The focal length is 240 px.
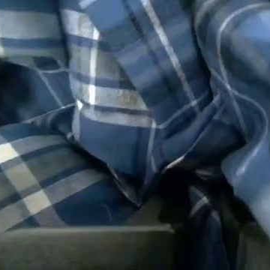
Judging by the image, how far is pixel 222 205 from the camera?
6.7cm

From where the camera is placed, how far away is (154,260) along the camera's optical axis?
0.04 meters

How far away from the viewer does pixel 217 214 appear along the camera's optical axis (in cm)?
6.8

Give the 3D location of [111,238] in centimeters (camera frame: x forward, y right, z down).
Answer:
(3.5, -0.3, 1.4)

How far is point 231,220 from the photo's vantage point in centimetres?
5.9

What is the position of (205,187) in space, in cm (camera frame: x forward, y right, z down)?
(8.1, 2.4, 1.8)

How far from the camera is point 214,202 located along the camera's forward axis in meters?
0.07

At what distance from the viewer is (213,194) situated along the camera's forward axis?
76 mm

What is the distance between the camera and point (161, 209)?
6.6 cm

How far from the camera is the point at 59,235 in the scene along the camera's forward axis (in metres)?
0.04

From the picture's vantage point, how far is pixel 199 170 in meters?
0.08

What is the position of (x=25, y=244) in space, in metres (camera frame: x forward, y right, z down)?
(0.038, -0.016, 0.016)

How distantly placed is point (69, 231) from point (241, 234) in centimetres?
3.8
